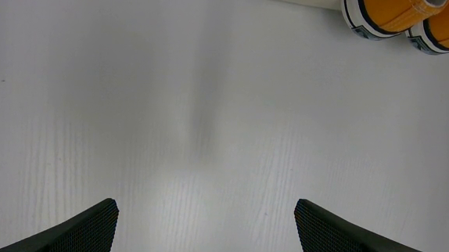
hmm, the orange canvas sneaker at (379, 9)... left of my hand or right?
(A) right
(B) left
(A) right
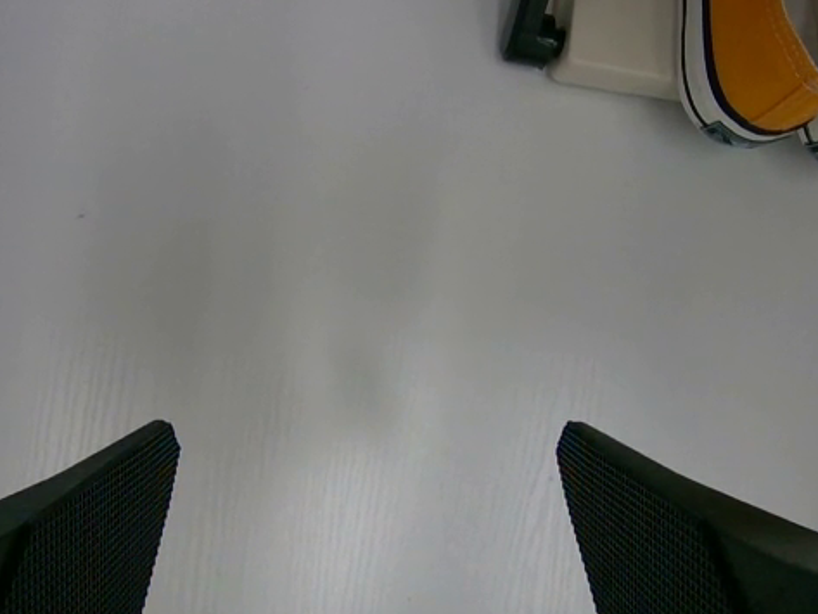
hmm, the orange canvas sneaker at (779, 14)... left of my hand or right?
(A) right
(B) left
(A) right
